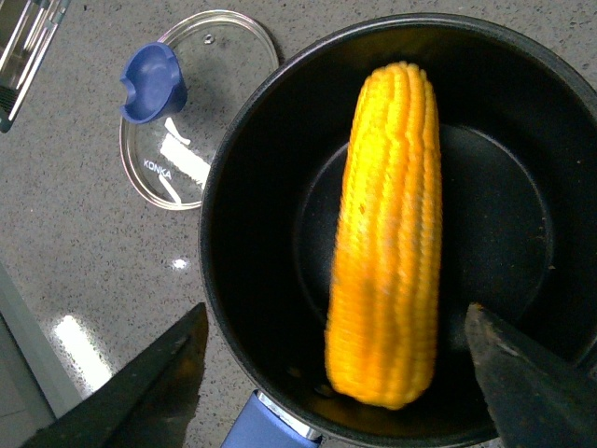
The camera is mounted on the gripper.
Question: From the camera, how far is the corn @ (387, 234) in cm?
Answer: 16.5 centimeters

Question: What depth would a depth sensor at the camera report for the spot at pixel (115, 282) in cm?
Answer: 33.7 centimeters

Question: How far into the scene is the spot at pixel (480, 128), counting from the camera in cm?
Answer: 20.1 centimeters

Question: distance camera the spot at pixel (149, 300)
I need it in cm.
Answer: 31.4 centimeters

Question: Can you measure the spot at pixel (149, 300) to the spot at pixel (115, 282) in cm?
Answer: 4.9 centimeters

